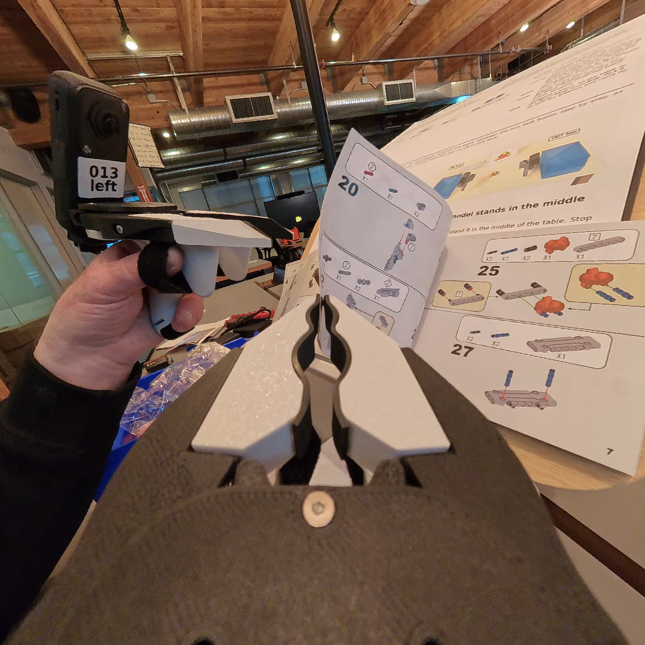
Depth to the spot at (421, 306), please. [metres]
0.197

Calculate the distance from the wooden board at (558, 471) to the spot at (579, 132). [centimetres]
21.0

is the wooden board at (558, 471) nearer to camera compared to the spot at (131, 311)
Yes.

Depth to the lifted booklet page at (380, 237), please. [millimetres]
167

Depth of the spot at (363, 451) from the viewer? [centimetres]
7.0

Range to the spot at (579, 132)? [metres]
0.178

